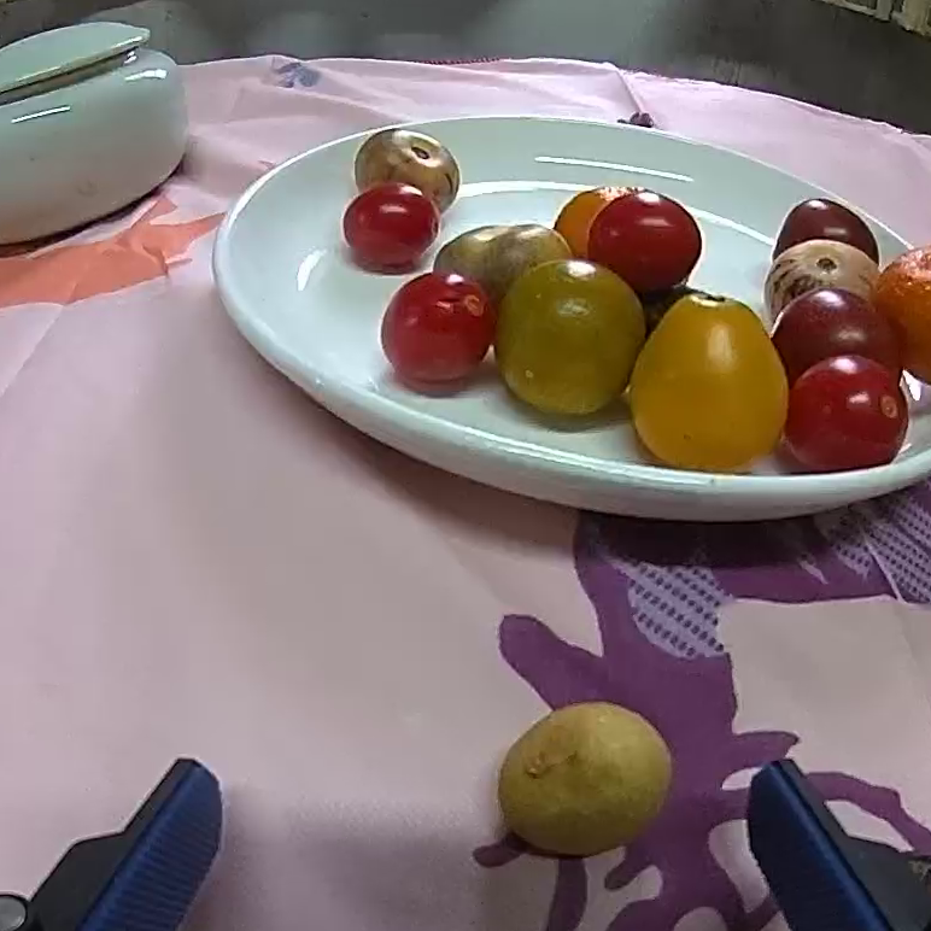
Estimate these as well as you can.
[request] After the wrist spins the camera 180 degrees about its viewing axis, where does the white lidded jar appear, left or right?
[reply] Right.
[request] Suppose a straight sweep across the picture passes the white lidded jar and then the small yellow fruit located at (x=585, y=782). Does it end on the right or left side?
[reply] Right.
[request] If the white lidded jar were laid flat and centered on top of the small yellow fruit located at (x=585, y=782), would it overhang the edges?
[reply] Yes.
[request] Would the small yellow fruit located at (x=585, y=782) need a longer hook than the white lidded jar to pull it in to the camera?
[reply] No.
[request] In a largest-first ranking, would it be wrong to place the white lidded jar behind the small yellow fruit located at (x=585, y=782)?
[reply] Yes.
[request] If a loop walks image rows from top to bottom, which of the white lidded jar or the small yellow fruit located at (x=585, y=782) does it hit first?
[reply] The white lidded jar.
